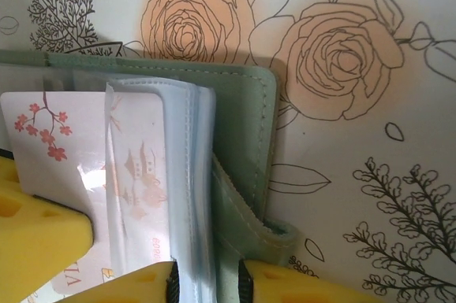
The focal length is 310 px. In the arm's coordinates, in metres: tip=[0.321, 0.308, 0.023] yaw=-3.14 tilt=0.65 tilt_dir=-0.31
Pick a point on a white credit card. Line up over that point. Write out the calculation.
White credit card: at (46, 137)
Going straight down, the gripper lands at: (210, 273)
Gap right in the image ≈ -0.055 m
Gap up in the image ≈ 0.039 m
Image right, in the arm's axes = (cos(yaw), sin(yaw)) = (cos(-3.14), sin(-3.14)) = (-1.000, -0.002)
Image up, in the arm's axes = (-sin(yaw), cos(yaw)) = (0.002, -1.000)
Move = gap right · image right + gap up · image up = -0.055 · (-1.000, -0.002) + 0.039 · (0.002, -1.000) = (0.055, -0.039) m
Goal = tip + move = (0.321, 0.308) + (0.055, -0.039) = (0.376, 0.269) m
Distance to move = √(0.055² + (-0.039)²) = 0.067 m
Already lined up (within 0.02 m)? 0.067 ≥ 0.02, so no
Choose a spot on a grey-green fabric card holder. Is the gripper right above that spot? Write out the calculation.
Grey-green fabric card holder: at (247, 126)
Going straight down, the gripper lands at: (210, 273)
Gap right in the image ≈ 0.008 m
Gap up in the image ≈ 0.045 m
Image right, in the arm's axes = (cos(yaw), sin(yaw)) = (cos(-3.14), sin(-3.14)) = (-1.000, -0.002)
Image up, in the arm's axes = (-sin(yaw), cos(yaw)) = (0.002, -1.000)
Move = gap right · image right + gap up · image up = 0.008 · (-1.000, -0.002) + 0.045 · (0.002, -1.000) = (-0.008, -0.045) m
Goal = tip + move = (0.321, 0.308) + (-0.008, -0.045) = (0.313, 0.263) m
Distance to move = √((-0.008)² + (-0.045)²) = 0.046 m
Lined up (within 0.02 m)? 0.046 ≥ 0.02, so no
